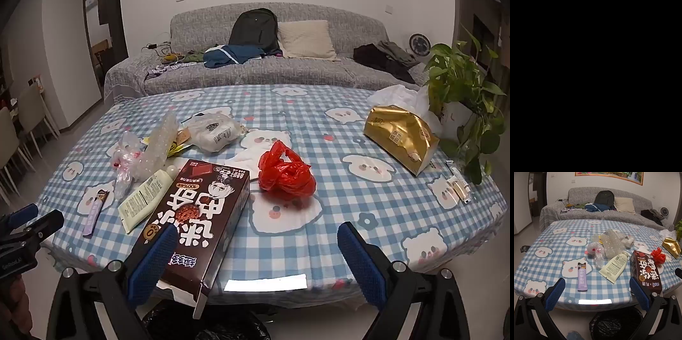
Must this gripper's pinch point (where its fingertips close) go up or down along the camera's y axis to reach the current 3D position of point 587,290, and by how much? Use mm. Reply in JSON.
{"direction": "down", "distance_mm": 59}

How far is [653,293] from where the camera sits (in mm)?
63

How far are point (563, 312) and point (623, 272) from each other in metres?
0.58

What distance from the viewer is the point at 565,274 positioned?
0.23m

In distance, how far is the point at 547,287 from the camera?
190 mm

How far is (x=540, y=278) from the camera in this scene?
0.680ft

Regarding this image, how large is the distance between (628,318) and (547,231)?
765mm

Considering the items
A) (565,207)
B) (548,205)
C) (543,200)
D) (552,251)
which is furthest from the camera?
(543,200)

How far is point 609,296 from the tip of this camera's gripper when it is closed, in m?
0.10

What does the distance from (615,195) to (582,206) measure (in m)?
0.73

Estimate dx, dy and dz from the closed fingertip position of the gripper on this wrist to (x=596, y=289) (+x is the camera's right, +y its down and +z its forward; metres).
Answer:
(-0.002, 0.057, 0.079)

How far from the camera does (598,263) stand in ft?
0.83

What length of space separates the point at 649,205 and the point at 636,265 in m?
2.01

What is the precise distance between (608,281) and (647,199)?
2.17 meters

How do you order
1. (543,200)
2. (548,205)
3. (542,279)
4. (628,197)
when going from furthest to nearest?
(543,200) → (628,197) → (548,205) → (542,279)

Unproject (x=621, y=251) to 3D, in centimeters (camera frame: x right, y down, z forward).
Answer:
(8.2, -1.4, 27.3)

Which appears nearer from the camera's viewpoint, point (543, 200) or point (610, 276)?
point (610, 276)

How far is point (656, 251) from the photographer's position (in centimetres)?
27.5

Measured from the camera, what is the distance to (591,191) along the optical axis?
1198 millimetres

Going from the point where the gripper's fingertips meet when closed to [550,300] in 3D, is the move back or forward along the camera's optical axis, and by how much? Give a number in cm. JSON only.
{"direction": "back", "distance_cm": 7.0}

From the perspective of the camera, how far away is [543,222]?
897 millimetres

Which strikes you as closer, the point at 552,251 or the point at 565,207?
the point at 552,251

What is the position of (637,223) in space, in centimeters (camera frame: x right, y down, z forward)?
(61.1, -49.8, 104.1)

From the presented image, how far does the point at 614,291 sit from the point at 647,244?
0.36m

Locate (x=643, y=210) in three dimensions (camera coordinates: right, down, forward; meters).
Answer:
(0.989, -0.997, 1.315)

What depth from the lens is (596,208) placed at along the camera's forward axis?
107.8cm

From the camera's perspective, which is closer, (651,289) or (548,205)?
(651,289)
